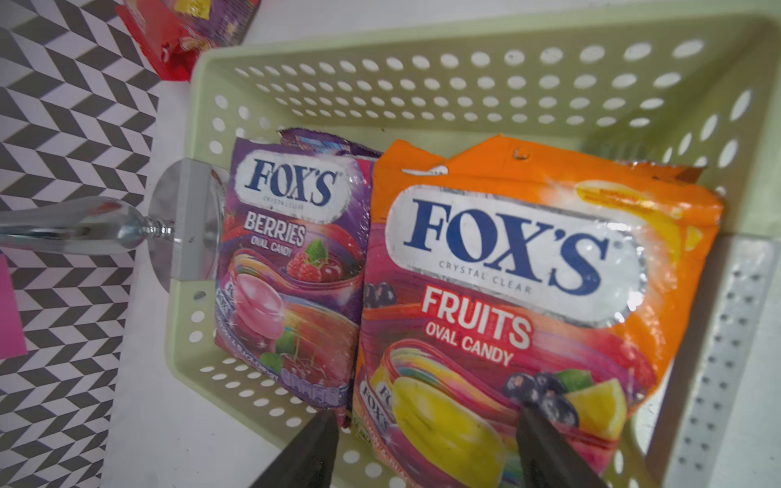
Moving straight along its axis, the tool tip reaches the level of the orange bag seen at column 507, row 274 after 2.5 cm.
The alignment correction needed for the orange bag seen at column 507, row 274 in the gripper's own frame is 3.4 cm to the right and 3.9 cm up.
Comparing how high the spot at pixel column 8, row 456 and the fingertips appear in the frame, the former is lower.
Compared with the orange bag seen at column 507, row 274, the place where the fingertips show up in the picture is lower.
